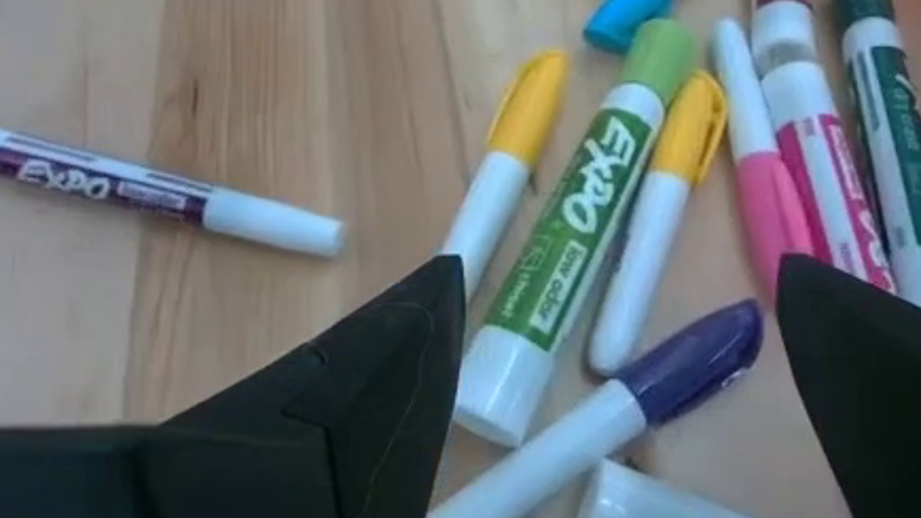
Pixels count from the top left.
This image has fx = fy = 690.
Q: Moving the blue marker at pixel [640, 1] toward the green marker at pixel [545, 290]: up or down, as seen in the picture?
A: down
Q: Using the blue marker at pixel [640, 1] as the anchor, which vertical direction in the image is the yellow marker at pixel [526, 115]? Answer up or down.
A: down
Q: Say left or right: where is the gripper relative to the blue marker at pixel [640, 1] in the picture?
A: left
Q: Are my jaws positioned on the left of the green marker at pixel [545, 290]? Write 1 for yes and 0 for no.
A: 0
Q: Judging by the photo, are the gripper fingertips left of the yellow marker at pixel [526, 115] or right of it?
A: right
